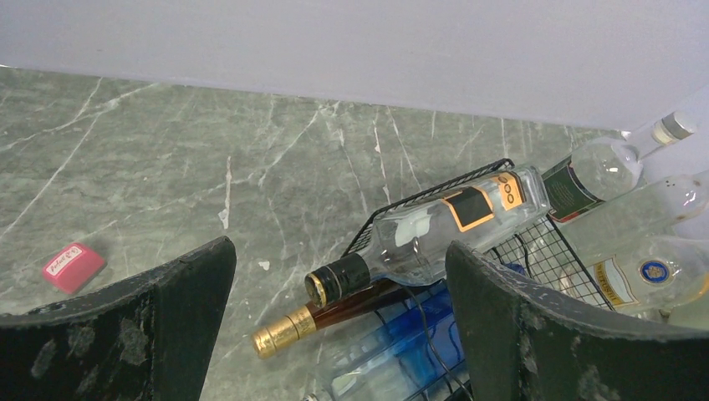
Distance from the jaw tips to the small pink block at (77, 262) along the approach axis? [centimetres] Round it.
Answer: 8 cm
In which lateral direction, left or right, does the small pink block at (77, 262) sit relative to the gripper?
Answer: left
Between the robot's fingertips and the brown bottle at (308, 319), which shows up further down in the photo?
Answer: the brown bottle at (308, 319)
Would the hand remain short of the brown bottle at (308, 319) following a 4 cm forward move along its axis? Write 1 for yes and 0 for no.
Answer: 1
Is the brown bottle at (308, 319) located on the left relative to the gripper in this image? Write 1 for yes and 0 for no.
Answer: 1
